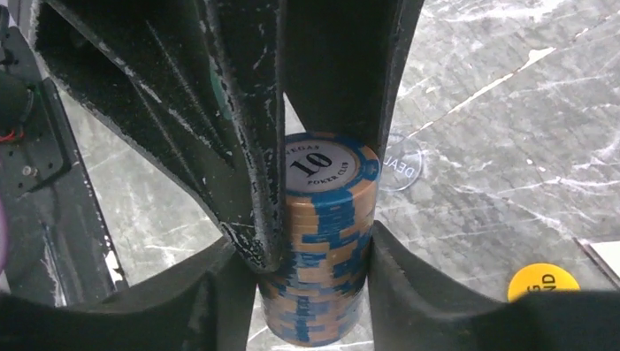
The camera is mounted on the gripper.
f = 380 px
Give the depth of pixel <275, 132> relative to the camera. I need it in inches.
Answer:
Approx. 3.1 in.
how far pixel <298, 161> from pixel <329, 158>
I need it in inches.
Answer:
Approx. 0.4 in.
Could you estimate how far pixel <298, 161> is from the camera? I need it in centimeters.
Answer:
Approx. 11.3 cm.
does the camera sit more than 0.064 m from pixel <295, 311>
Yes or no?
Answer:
Yes.
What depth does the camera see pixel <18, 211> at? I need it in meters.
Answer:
Approx. 0.414 m.
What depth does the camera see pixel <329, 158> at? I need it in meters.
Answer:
Approx. 0.114 m.
